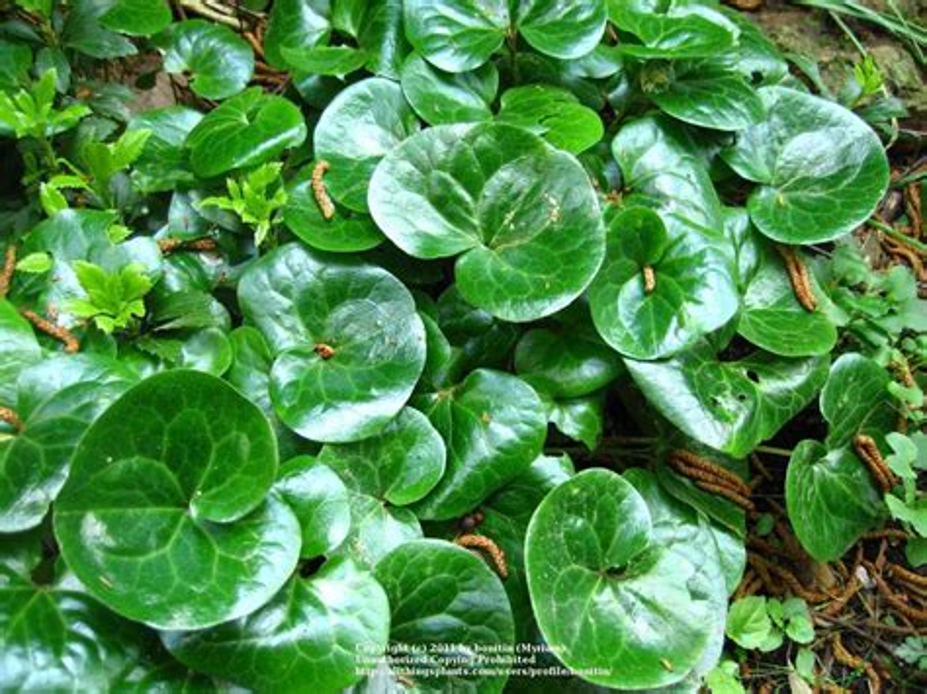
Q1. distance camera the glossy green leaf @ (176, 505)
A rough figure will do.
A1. 376 mm

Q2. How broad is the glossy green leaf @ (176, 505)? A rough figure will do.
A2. 75 mm

